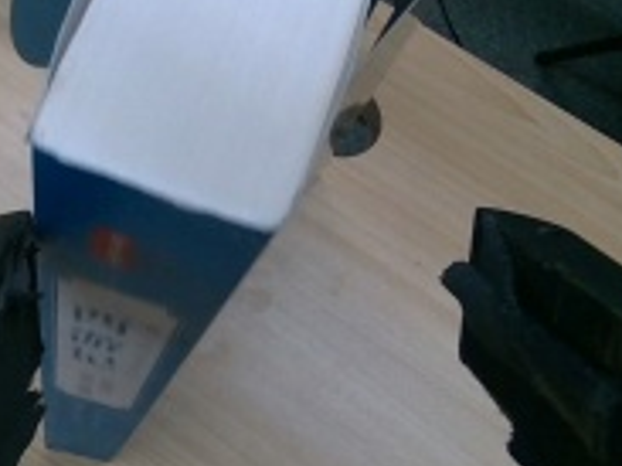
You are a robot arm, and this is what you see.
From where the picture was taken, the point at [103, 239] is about 95 millimetres away.
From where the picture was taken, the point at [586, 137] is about 422 millimetres away.
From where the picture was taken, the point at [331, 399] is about 324 millimetres away.
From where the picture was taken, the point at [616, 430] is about 75 millimetres away.
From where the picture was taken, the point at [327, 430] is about 319 millimetres away.
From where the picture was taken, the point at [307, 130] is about 88 millimetres away.
